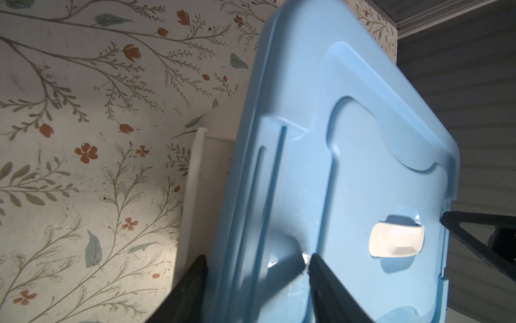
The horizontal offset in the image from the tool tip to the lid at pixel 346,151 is 0.054 meters to the right.
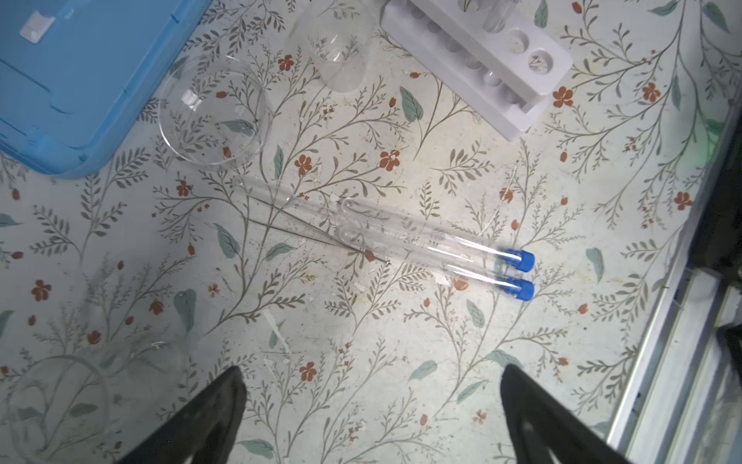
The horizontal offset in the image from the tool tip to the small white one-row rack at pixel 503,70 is 0.097 meters to the right.
